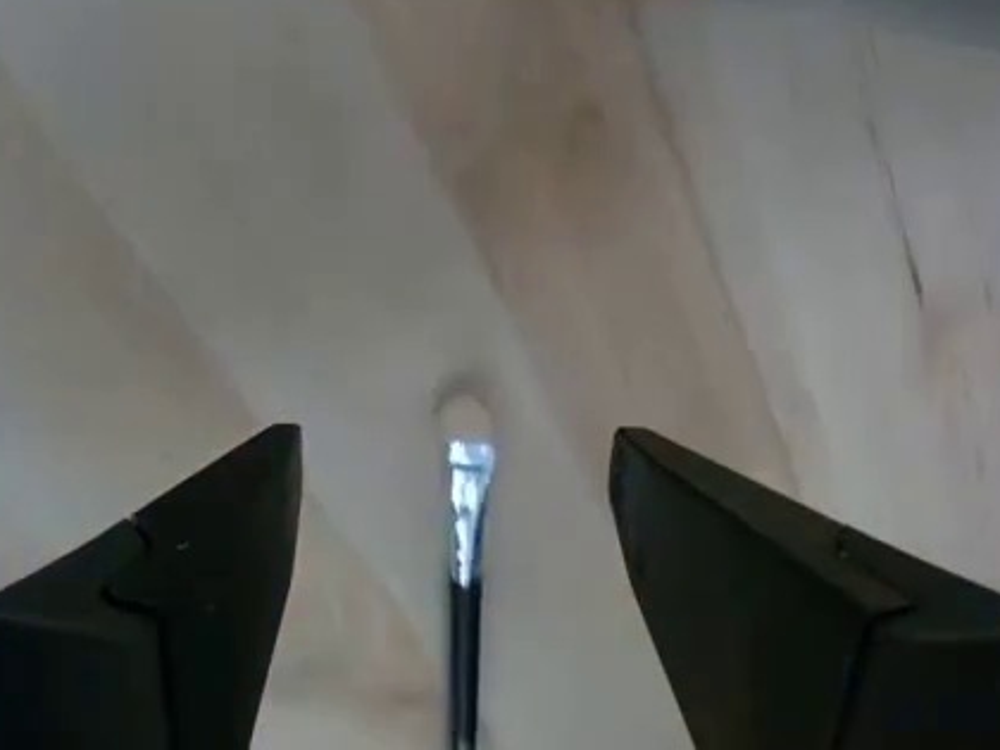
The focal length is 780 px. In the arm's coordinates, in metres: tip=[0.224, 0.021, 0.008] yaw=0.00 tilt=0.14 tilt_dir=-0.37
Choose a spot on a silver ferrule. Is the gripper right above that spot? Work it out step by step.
Silver ferrule: pixel (472, 455)
Spot straight below the gripper: (430, 379)
Gap right in the image ≈ 0.008 m
Gap up in the image ≈ -0.016 m
Image right, in the arm's axes = (cos(yaw), sin(yaw)) = (cos(0.00), sin(0.00)) = (1.000, 0.000)
Image up, in the arm's axes = (-sin(yaw), cos(yaw)) = (0.000, 1.000)
Move = gap right × image right + gap up × image up = 0.008 × (1.000, 0.000) + (-0.016) × (0.000, 1.000) = (0.008, -0.016) m
Target = tip + move = (0.224, 0.021) + (0.008, -0.016) = (0.232, 0.005) m
Length of the move = √(0.008² + (-0.016)²) = 0.018 m
Lined up (within 0.02 m)? 0.018 < 0.02, so yes
